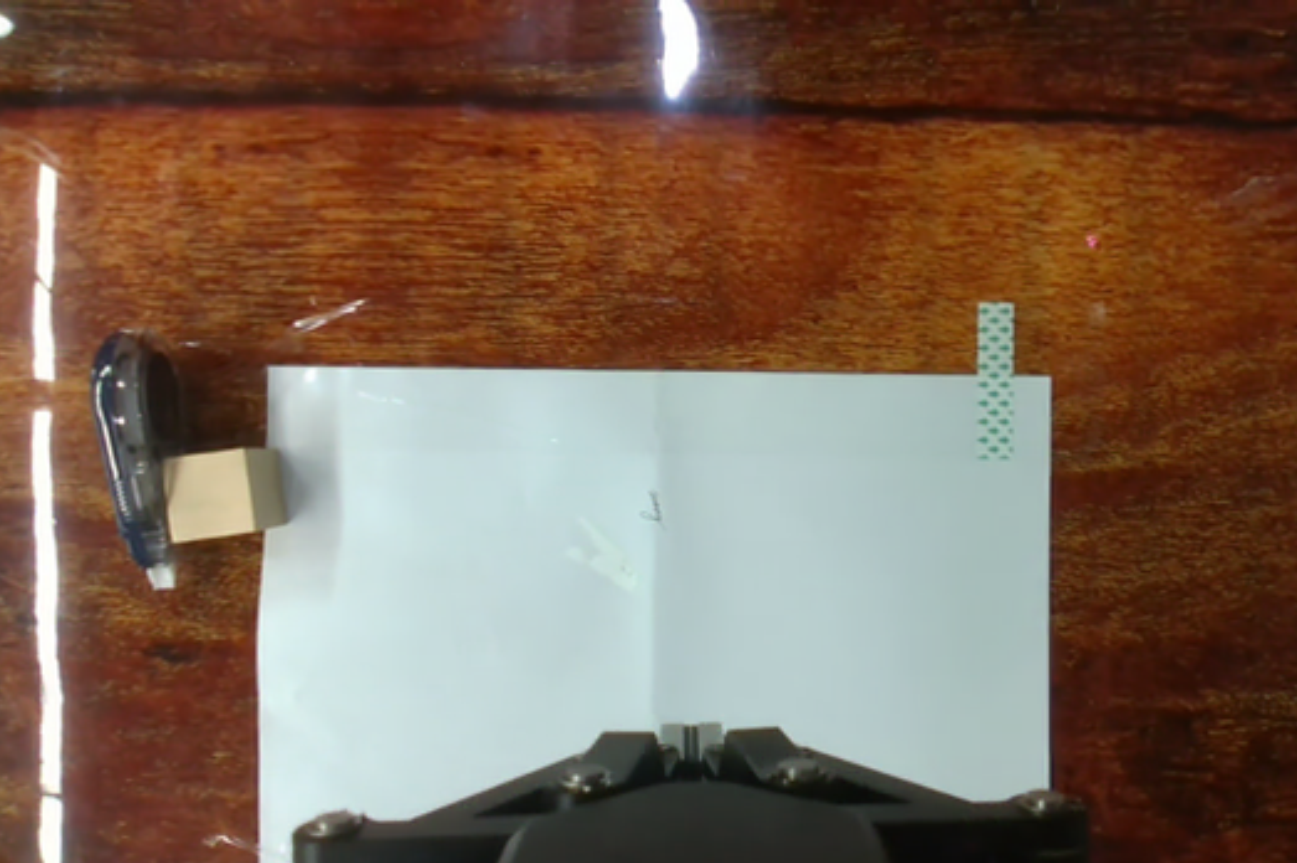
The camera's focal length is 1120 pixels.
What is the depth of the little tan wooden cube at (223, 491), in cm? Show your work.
Physical size: about 3.0 cm
Endpoints: (218, 453), (229, 536)
Size in the image = sqrt((229 - 218)^2 + (536 - 453)^2) = 84 px
Depth = focal length * physical size / size in the image = 1120 * 3.0 / 84 = 40.0 cm
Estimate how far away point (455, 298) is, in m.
0.428
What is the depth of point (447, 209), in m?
0.428
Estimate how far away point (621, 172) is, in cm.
42.8
